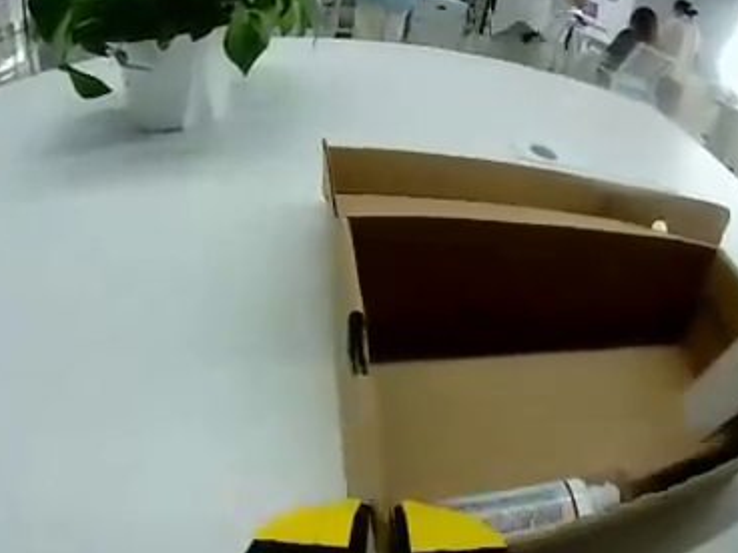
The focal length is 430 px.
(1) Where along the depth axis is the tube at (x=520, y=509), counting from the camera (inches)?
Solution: ~6 in.
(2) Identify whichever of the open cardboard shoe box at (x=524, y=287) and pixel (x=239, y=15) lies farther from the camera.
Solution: Pixel (x=239, y=15).
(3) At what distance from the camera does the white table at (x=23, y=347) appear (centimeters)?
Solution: ~22 cm.
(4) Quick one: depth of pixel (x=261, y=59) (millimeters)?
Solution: ~724 mm.
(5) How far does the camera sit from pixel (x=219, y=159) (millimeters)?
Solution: ~418 mm.
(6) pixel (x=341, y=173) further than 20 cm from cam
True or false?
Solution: True.
